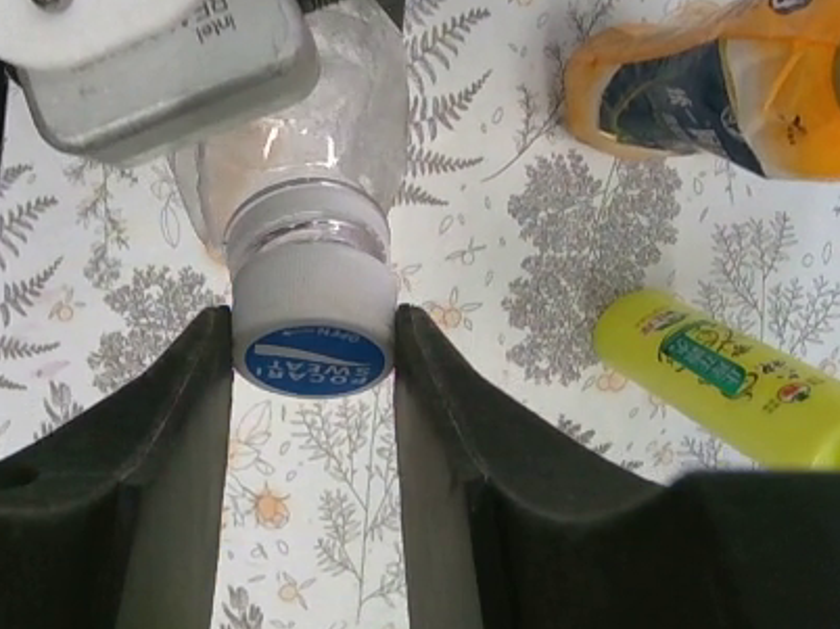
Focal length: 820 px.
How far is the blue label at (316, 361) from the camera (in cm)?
14.1
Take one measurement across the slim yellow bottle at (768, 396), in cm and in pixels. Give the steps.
True size ≈ 4.1 cm
Edge pixels: (741, 451), (789, 356)
Size in the image = √((789 − 741)² + (451 − 356)²) = 106 px
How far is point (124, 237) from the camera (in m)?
0.404
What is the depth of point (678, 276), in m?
0.426
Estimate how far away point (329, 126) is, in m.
0.148
